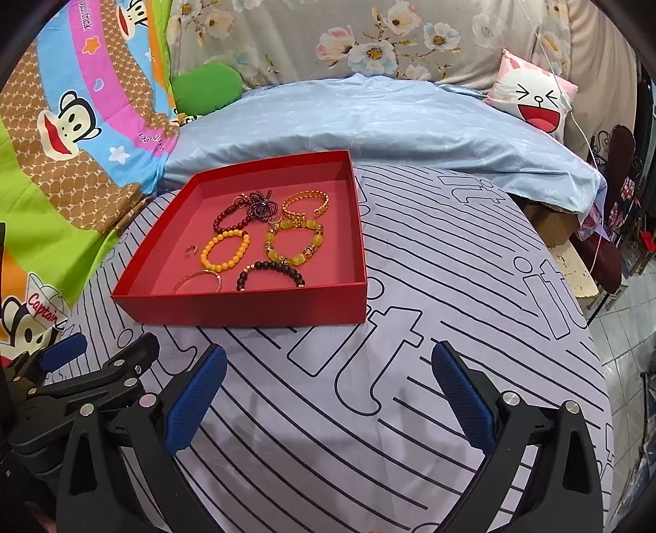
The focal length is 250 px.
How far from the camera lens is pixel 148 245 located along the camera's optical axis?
240mm

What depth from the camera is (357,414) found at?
0.154 meters

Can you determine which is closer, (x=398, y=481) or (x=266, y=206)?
(x=398, y=481)

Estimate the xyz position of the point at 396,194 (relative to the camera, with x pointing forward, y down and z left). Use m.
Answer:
(0.319, -0.109, -0.089)

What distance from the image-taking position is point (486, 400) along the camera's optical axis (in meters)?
0.063

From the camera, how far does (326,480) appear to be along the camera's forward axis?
0.125 metres

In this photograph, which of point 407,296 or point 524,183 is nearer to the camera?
point 407,296

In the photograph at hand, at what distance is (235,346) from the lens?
0.195 metres

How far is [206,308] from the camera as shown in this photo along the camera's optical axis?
0.602 feet

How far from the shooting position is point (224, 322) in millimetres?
199

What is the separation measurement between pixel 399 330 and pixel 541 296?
15.9cm

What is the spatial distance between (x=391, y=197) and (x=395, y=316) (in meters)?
0.178

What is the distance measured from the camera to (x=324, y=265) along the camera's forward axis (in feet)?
0.800

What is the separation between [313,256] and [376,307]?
0.084m

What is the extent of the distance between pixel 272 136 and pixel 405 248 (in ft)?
1.190

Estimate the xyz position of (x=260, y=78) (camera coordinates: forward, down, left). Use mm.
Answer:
(900, -937, 328)

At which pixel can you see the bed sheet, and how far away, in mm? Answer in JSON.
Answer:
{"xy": [328, 431], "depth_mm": 148}
